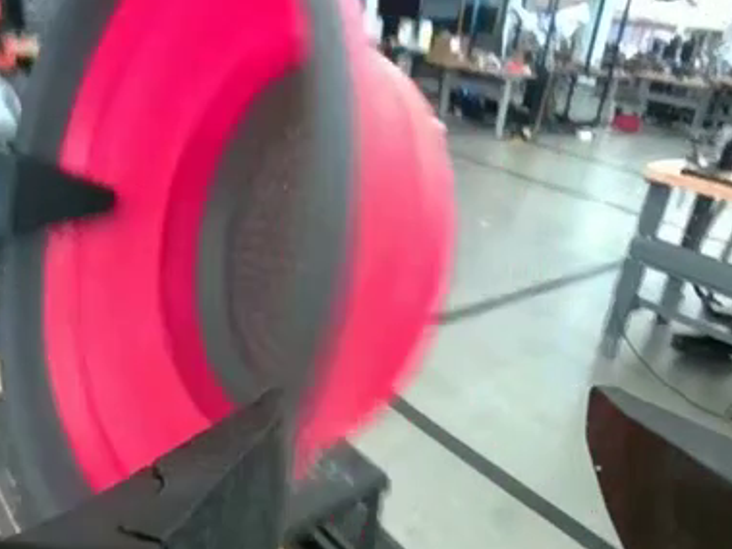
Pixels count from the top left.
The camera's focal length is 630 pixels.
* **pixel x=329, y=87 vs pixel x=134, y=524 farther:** pixel x=329, y=87
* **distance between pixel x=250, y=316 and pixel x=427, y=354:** 2.41 m
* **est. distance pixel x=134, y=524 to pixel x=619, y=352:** 2.99 m
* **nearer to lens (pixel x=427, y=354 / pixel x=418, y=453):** pixel x=418, y=453
